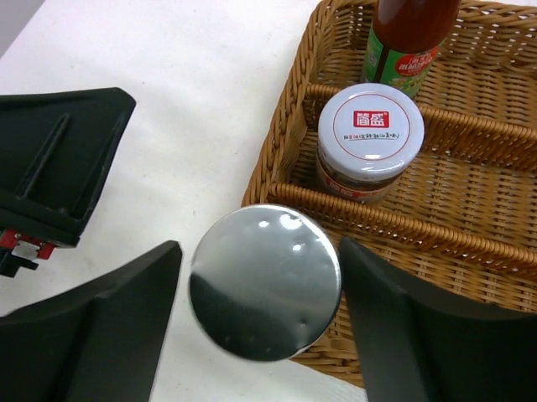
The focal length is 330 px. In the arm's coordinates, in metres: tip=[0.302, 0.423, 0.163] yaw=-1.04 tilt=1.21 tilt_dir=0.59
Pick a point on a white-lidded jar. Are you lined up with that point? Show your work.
White-lidded jar: pixel (369, 134)
Going straight down, the gripper lands at: (258, 246)
Error right in the picture ≈ 0.060 m
Error up in the picture ≈ 0.070 m
Picture right, in the arm's axes = (cos(yaw), sin(yaw)) = (cos(-1.04), sin(-1.04)) = (0.506, -0.862)
Picture up, in the arm's axes = (-sin(yaw), cos(yaw)) = (0.862, 0.506)
Move = error right × picture right + error up × picture up = 0.060 × (0.506, -0.862) + 0.070 × (0.862, 0.506) = (0.091, -0.016) m
New position = tip + move = (0.302, 0.423) + (0.091, -0.016) = (0.393, 0.407) m
Distance to move = √(0.091² + (-0.016)²) = 0.092 m
Lined up (within 0.02 m)? 0.092 ≥ 0.02, so no
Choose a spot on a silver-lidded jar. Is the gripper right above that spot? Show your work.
Silver-lidded jar: pixel (265, 281)
Going straight down, the gripper lands at: (258, 246)
Error right in the picture ≈ 0.009 m
Error up in the picture ≈ -0.019 m
Picture right, in the arm's axes = (cos(yaw), sin(yaw)) = (cos(-1.04), sin(-1.04)) = (0.506, -0.862)
Picture up, in the arm's axes = (-sin(yaw), cos(yaw)) = (0.862, 0.506)
Move = error right × picture right + error up × picture up = 0.009 × (0.506, -0.862) + (-0.019) × (0.862, 0.506) = (-0.012, -0.017) m
New position = tip + move = (0.302, 0.423) + (-0.012, -0.017) = (0.290, 0.406) m
Distance to move = √((-0.012)² + (-0.017)²) = 0.021 m
Lined up (within 0.02 m)? 0.021 ≥ 0.02, so no
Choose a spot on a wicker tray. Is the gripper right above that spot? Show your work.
Wicker tray: pixel (470, 209)
Going straight down, the gripper lands at: (258, 246)
Error right in the picture ≈ 0.150 m
Error up in the picture ≈ 0.050 m
Picture right, in the arm's axes = (cos(yaw), sin(yaw)) = (cos(-1.04), sin(-1.04)) = (0.506, -0.862)
Picture up, in the arm's axes = (-sin(yaw), cos(yaw)) = (0.862, 0.506)
Move = error right × picture right + error up × picture up = 0.150 × (0.506, -0.862) + 0.050 × (0.862, 0.506) = (0.119, -0.104) m
New position = tip + move = (0.302, 0.423) + (0.119, -0.104) = (0.421, 0.319) m
Distance to move = √(0.119² + (-0.104)²) = 0.158 m
Lined up (within 0.02 m)? 0.158 ≥ 0.02, so no
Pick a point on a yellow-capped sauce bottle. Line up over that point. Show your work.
Yellow-capped sauce bottle: pixel (407, 37)
Going straight down, the gripper lands at: (258, 246)
Error right in the picture ≈ 0.090 m
Error up in the picture ≈ 0.138 m
Picture right, in the arm's axes = (cos(yaw), sin(yaw)) = (cos(-1.04), sin(-1.04)) = (0.506, -0.862)
Picture up, in the arm's axes = (-sin(yaw), cos(yaw)) = (0.862, 0.506)
Move = error right × picture right + error up × picture up = 0.090 × (0.506, -0.862) + 0.138 × (0.862, 0.506) = (0.164, -0.008) m
New position = tip + move = (0.302, 0.423) + (0.164, -0.008) = (0.466, 0.415) m
Distance to move = √(0.164² + (-0.008)²) = 0.164 m
Lined up before moving (within 0.02 m)? 0.164 ≥ 0.02, so no
